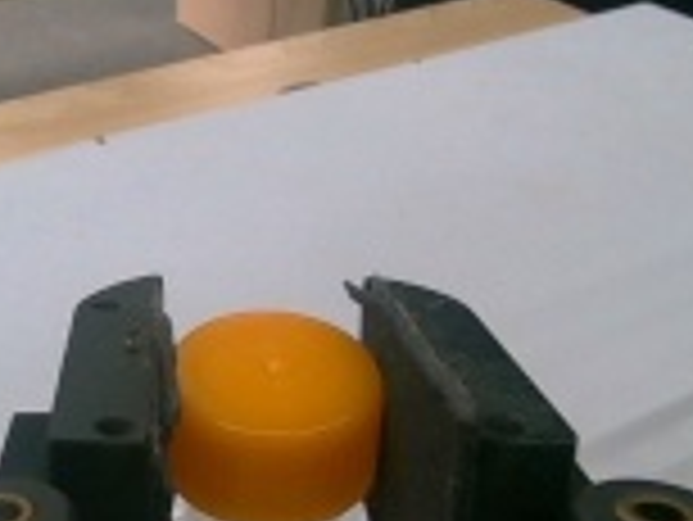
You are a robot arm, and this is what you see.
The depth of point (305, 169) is 18 inches.
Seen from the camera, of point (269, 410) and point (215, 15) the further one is point (215, 15).
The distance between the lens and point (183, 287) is 14 inches.
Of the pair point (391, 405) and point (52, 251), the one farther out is point (52, 251).
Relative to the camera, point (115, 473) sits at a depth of 3 inches.
